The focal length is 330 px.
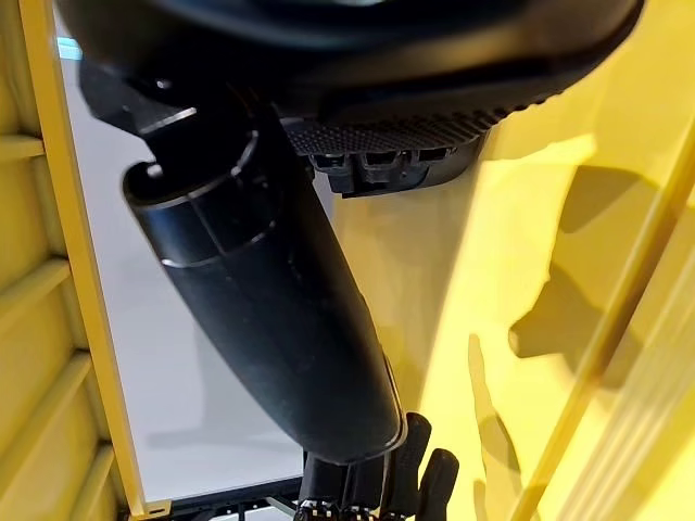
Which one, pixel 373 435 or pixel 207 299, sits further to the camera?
pixel 373 435

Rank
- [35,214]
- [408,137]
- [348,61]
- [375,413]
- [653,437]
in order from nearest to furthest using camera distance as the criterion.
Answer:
[348,61] < [408,137] < [375,413] < [653,437] < [35,214]

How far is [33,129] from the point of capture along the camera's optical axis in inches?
16.16

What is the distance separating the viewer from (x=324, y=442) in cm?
8.5

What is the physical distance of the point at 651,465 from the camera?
0.149 m

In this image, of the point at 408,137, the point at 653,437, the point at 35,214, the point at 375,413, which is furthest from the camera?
the point at 35,214

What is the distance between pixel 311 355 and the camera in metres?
0.071

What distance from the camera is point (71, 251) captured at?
0.475 metres

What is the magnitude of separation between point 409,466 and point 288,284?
145mm

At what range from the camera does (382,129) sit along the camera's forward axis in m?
0.064

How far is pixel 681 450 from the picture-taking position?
13.9 cm

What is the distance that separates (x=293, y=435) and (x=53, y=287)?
1.744 ft

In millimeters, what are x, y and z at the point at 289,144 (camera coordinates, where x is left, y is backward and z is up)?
(11, -60, 23)

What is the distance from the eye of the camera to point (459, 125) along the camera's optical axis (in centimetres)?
6.2

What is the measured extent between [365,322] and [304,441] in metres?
0.036

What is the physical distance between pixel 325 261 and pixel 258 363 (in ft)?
0.086

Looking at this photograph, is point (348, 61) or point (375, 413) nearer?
point (348, 61)

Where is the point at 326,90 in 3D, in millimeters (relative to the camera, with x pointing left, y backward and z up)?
(4, -53, 29)

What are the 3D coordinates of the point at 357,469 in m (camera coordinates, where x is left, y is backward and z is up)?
(-0.004, -0.155, -0.095)

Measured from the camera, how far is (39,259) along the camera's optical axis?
17.47 inches

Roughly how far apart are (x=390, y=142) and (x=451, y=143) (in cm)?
1.3

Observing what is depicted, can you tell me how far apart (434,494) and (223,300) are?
0.167m
